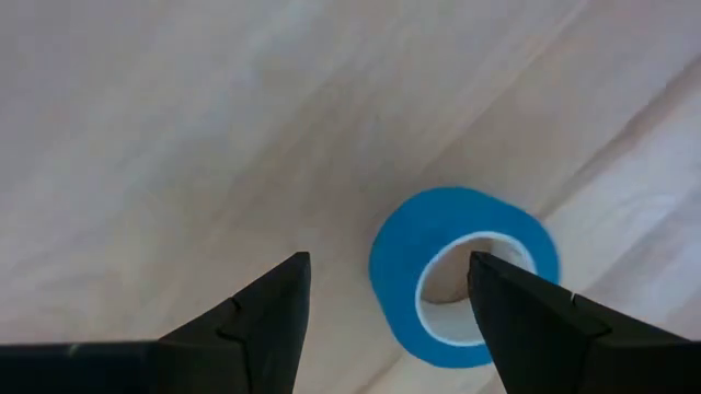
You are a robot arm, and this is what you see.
[request] how far is the blue roll @ (449, 215) off the gripper line vertically in the hand cam
Report lengths in m.
[reply] up 0.009 metres
[request] Should the jaws be shifted right to match up with the blue roll @ (449, 215)? Yes or no?
[reply] yes
[request] Can you tell how far the blue roll @ (449, 215) is from the camera? Report lengths in m.
[reply] approximately 0.121 metres
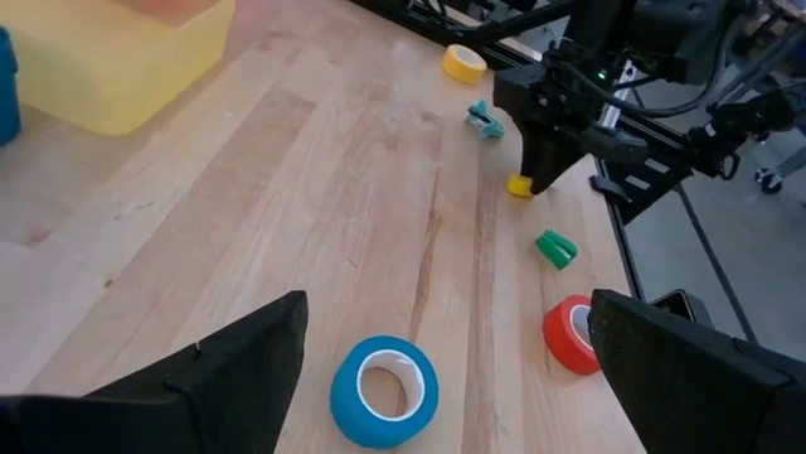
[request] how far is the blue tape roll @ (375, 430) off the gripper line vertically in the hand cam
Report lengths in m.
[reply] down 0.121 metres
[request] Should the jaws be shifted right to match up with the blue tape roll @ (375, 430)? Yes or no?
[reply] no
[request] Can you tell how far the blue clip @ (480, 117) is from the camera? Report lengths in m.
[reply] approximately 0.504 metres
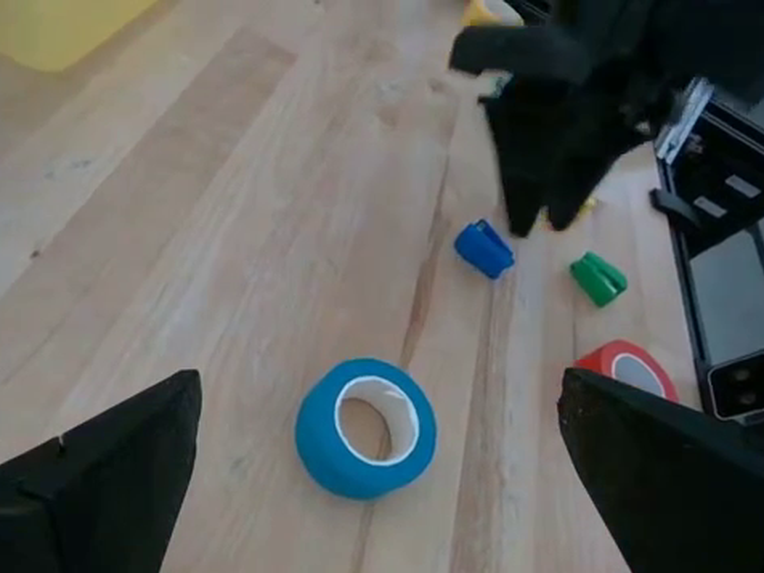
[request] how far is the blue tape roll @ (360, 479) off the gripper line vertically in the hand cam
Report lengths in m.
[reply] down 0.093 metres
[request] Should the jaws be shifted right to match up with the blue clip @ (480, 247)? Yes or no?
[reply] yes
[request] Can you tell how far the blue tape roll @ (360, 479) is from the camera? Report lengths in m.
[reply] approximately 0.219 metres
